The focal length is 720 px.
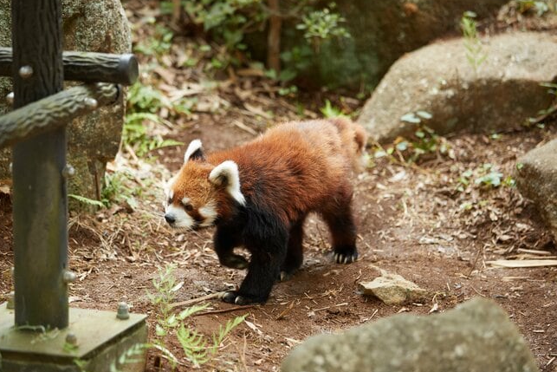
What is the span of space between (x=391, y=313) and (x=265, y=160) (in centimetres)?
127

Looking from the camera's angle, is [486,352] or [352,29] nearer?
[486,352]

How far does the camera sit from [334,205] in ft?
17.0

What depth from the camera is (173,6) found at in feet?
27.7

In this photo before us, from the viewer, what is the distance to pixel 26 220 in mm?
2953

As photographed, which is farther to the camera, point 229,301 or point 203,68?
point 203,68

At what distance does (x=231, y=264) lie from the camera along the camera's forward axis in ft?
16.2

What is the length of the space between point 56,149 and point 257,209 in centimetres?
181

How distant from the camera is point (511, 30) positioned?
749cm

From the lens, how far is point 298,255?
17.3 ft

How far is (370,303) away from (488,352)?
6.52ft

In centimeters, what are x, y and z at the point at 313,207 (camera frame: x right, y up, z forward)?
(24, -15, 497)

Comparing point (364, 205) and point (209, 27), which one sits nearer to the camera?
point (364, 205)

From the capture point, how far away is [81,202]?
5251 mm

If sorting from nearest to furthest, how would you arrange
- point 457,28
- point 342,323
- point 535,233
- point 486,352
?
point 486,352 → point 342,323 → point 535,233 → point 457,28

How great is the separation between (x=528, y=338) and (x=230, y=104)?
4.41 m

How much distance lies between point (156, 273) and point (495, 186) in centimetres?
299

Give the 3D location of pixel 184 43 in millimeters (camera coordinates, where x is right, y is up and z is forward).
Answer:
(-1108, 1667, 8381)

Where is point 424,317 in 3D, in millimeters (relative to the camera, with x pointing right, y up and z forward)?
(552, -497, 2718)

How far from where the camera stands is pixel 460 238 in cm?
576

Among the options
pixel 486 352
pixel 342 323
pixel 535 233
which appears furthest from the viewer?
pixel 535 233

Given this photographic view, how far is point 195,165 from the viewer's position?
15.6ft

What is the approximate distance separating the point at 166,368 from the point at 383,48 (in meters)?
5.44
